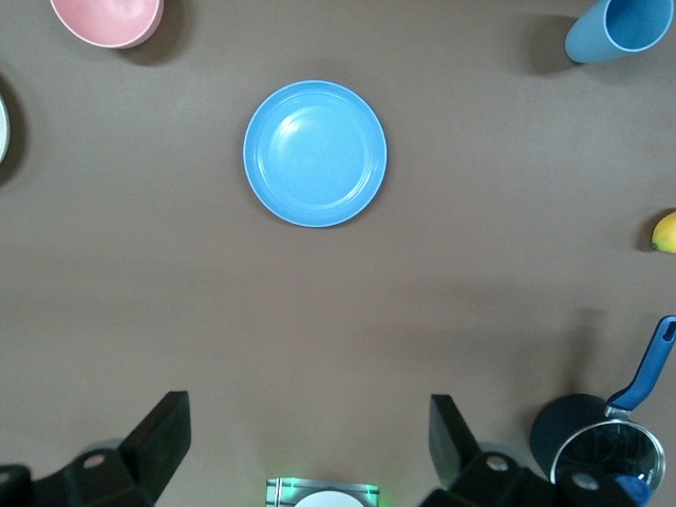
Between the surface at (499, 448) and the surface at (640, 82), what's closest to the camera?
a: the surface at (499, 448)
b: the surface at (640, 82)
b
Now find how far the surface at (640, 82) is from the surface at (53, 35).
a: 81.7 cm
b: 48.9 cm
a
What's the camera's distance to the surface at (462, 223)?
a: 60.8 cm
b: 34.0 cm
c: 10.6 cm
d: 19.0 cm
a
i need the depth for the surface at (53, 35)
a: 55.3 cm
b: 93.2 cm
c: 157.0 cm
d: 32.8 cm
a
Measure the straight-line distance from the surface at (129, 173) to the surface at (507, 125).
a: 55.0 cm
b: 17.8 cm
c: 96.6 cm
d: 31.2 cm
a
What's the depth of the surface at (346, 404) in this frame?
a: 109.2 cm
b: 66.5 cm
b
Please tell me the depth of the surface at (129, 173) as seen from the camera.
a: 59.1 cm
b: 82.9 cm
a
